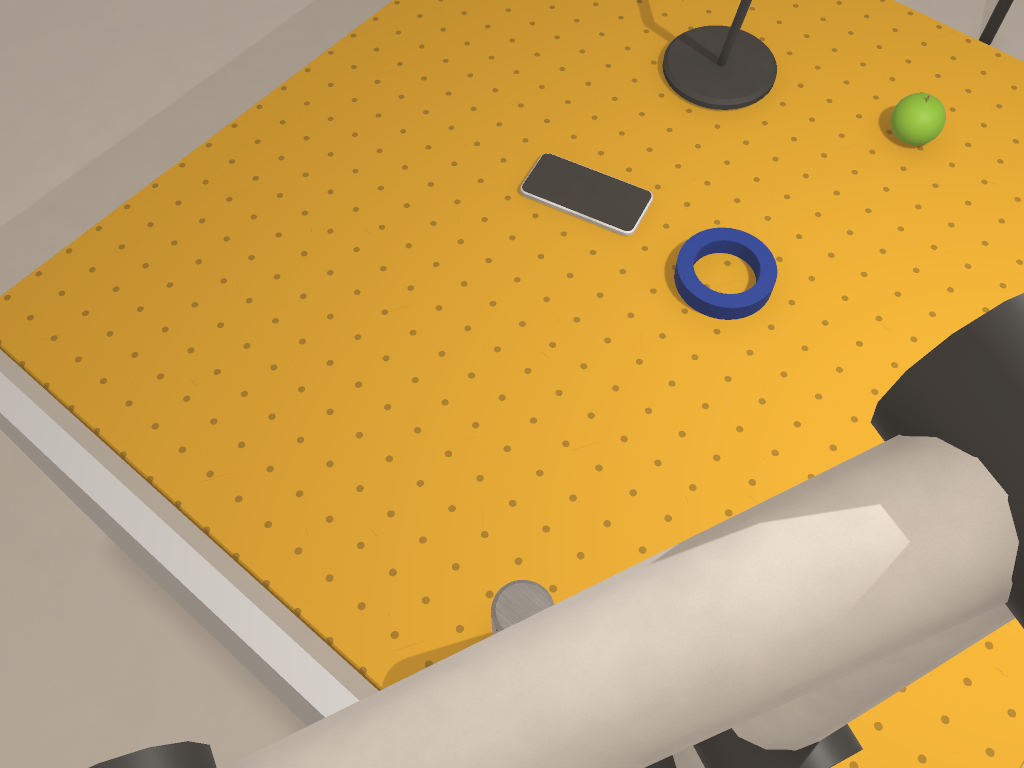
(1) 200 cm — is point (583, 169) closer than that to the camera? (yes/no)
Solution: yes
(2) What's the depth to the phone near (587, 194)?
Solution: 118.2 cm
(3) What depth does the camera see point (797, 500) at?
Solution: 40.9 cm
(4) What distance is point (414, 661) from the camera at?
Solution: 91.0 cm
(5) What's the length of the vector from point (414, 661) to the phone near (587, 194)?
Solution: 58.9 cm
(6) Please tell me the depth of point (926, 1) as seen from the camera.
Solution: 227.5 cm
